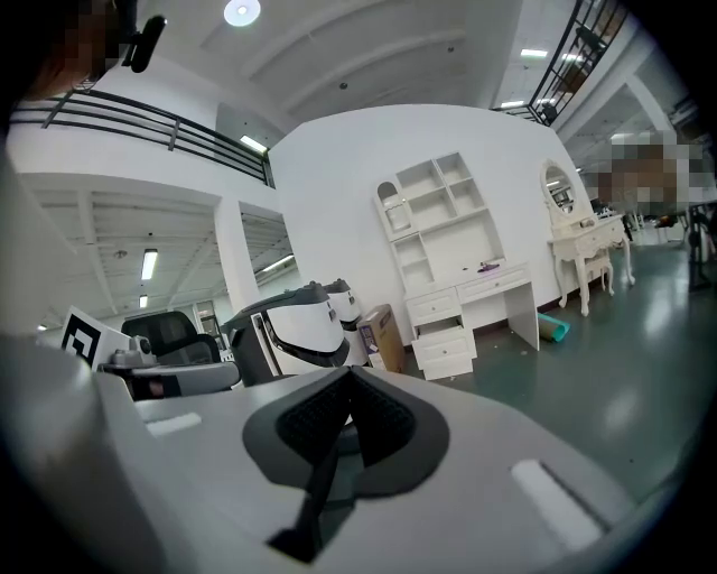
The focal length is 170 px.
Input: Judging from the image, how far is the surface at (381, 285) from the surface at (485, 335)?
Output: about 1.29 m
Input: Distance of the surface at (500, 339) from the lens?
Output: about 1.36 m
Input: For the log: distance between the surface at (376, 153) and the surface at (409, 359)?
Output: about 2.41 m
